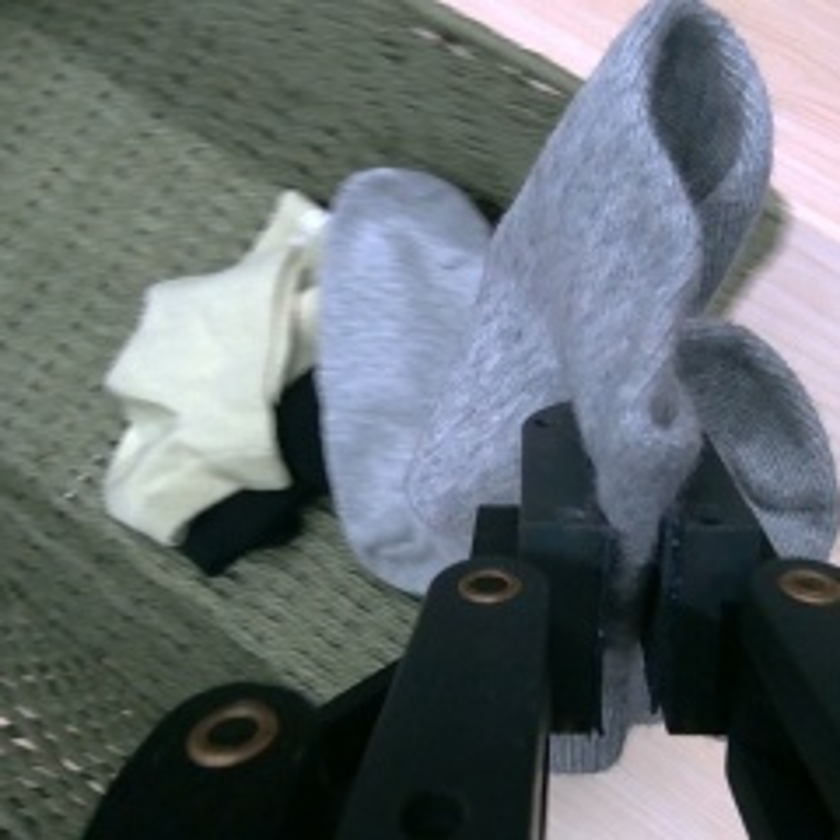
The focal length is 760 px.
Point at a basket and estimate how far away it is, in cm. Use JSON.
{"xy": [57, 145], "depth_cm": 34.4}
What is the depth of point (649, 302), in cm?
8.2
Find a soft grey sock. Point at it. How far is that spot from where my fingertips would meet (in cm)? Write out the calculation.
Where the fingertips would meet: at (597, 478), depth ~ 11.2 cm
Soft grey sock: at (407, 229), depth ~ 28.7 cm
Ahead = object depth - fingertip depth = 28.7 - 11.2 = 17.5 cm
Right of the fingertips ~ -5.7 cm
Down from the fingertips ~ -8.1 cm
Distance = sqrt(ahead**2 + right**2 + down**2) = sqrt(17.5**2 + (-5.7)**2 + (-8.1)**2) = 20.1 cm
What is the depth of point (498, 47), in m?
0.208
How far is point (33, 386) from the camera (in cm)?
33.0
